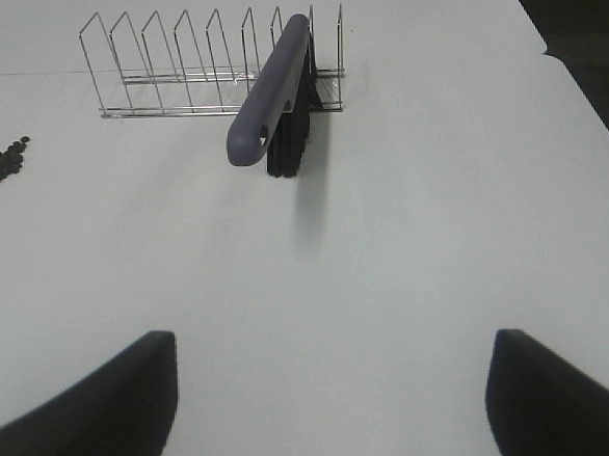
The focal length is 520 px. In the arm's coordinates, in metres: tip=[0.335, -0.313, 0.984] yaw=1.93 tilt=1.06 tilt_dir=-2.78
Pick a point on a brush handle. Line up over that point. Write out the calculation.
Brush handle: at (271, 98)
Where the gripper would land: below the picture
Gap right in the picture ≈ -0.047 m
Gap up in the picture ≈ 0.320 m
Picture right, in the arm's axes = (cos(yaw), sin(yaw)) = (cos(1.93), sin(1.93)) = (-0.352, 0.936)
Picture up, in the arm's axes = (-sin(yaw), cos(yaw)) = (-0.936, -0.352)
Move = gap right × picture right + gap up × picture up = -0.047 × (-0.352, 0.936) + 0.320 × (-0.936, -0.352) = (-0.283, -0.157) m
New position = tip + move = (0.335, -0.313) + (-0.283, -0.157) = (0.052, -0.470) m
Length of the move = √((-0.283)² + (-0.157)²) = 0.324 m
Lined up already (within 0.02 m)? 0.324 ≥ 0.02, so no
